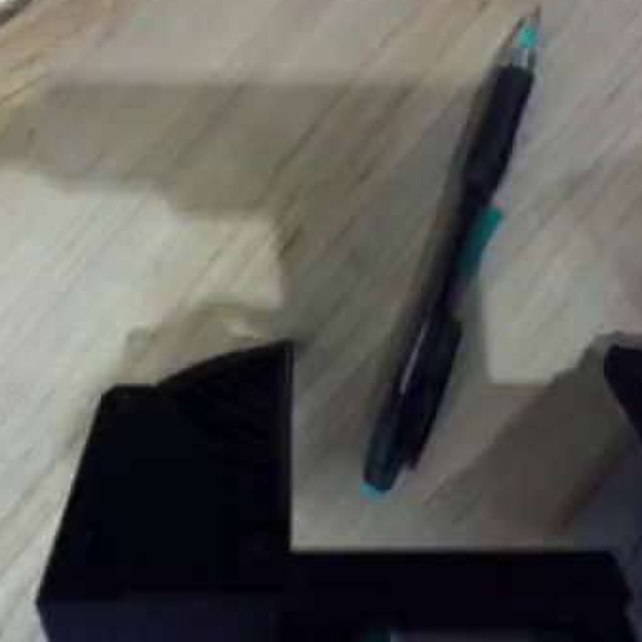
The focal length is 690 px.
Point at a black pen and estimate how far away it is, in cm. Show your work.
Position in the image: (433, 340)
Opposite edges: (385, 491), (534, 12)
Size in the image = sqrt((534 - 385)**2 + (491 - 12)**2) = 502 px
Real size ~ 14.7 cm
Distance = focal length * real size / size in the image = 690 * 14.7 / 502 = 20.2 cm
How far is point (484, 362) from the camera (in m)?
0.213
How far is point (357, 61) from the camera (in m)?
0.201
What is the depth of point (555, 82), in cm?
20.5
